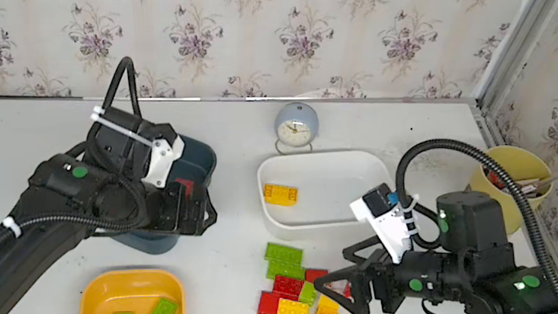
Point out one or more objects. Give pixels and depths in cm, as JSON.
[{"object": "green lego brick", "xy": [280, 261], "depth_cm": 98.0}]
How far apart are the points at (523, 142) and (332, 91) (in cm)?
41.3
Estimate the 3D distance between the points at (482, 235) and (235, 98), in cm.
75.2
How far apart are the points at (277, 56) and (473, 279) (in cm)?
72.6
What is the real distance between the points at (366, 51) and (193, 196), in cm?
66.9
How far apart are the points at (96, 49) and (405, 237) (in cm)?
78.1
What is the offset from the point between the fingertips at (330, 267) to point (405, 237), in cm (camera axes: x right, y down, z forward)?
7.6, -5.2, -7.6
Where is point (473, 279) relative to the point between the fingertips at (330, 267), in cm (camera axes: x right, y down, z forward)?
12.0, -1.8, -15.9
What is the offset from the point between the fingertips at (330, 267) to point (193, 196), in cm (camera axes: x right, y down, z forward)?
-18.7, -9.9, -3.3
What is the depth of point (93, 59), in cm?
121.9
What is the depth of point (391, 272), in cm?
67.4
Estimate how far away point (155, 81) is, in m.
1.25
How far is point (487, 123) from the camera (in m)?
1.28
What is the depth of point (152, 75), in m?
1.24
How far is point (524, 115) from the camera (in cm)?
119.3
